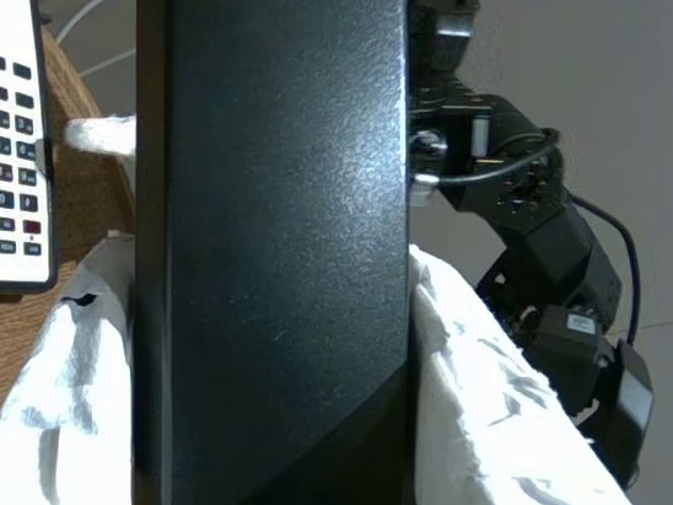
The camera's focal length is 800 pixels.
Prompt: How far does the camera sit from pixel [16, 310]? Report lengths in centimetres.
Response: About 46.7 centimetres.

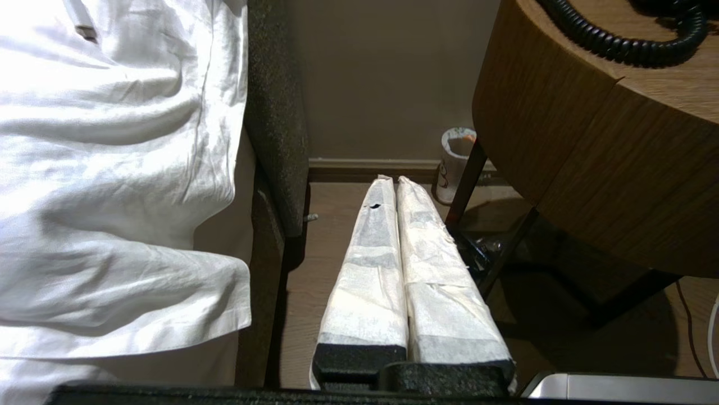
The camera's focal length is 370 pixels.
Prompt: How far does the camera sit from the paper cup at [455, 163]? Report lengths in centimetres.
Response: About 82.0 centimetres.

